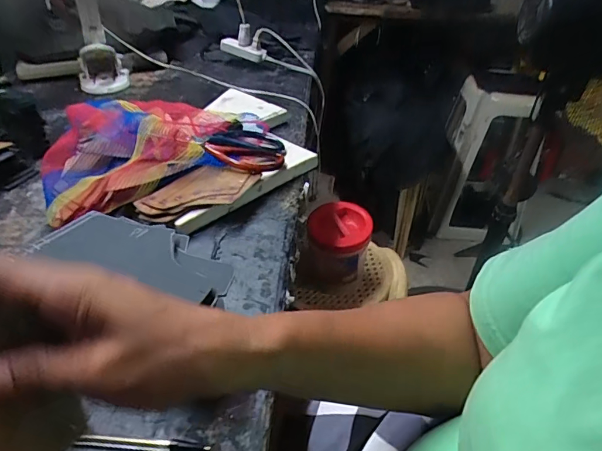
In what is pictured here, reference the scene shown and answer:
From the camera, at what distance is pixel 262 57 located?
0.88 m

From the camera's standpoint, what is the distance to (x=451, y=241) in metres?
1.70

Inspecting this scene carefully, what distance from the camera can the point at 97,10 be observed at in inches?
29.96

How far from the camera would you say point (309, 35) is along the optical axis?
43.36 inches

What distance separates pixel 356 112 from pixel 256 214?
90.3cm

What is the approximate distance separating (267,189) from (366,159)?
2.772 feet

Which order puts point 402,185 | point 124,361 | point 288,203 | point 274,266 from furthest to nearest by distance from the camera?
point 402,185, point 288,203, point 274,266, point 124,361

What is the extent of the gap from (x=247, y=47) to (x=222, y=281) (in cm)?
70.1

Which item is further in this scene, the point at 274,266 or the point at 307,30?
the point at 307,30

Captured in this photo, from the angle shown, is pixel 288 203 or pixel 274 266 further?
pixel 288 203

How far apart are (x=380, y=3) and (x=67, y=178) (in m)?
1.18

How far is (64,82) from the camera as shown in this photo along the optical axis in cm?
81.6

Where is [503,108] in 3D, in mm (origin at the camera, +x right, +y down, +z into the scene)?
(644, -373, 1361)

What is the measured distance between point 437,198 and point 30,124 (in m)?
1.35

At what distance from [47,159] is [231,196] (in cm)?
25.2

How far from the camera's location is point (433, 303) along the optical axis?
310mm

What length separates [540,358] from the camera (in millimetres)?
179

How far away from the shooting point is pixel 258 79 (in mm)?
854

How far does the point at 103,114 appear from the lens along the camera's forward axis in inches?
20.73

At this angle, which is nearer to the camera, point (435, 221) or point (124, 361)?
point (124, 361)

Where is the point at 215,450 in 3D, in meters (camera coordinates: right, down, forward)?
(-0.058, 0.154, 0.297)

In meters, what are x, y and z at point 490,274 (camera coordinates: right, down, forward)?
(0.138, 0.036, 0.311)

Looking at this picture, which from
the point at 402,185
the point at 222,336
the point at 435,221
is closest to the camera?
the point at 222,336
